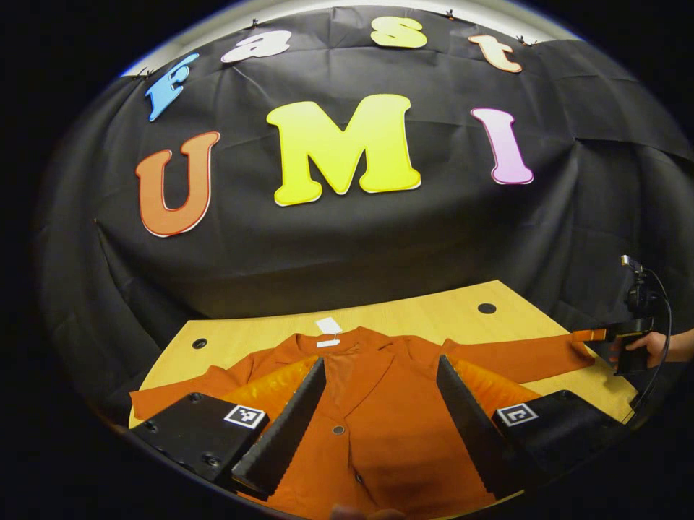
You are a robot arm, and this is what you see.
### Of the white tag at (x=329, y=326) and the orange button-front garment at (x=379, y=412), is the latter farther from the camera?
No

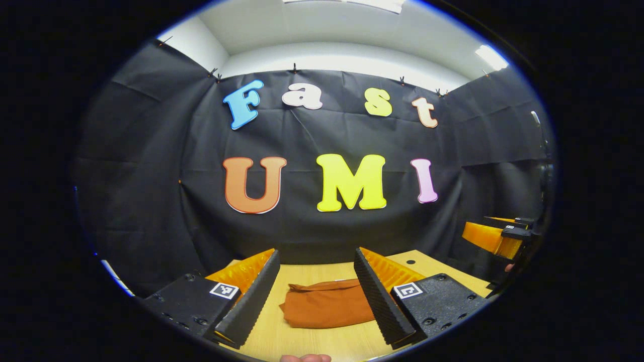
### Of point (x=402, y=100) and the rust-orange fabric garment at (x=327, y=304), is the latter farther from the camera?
No

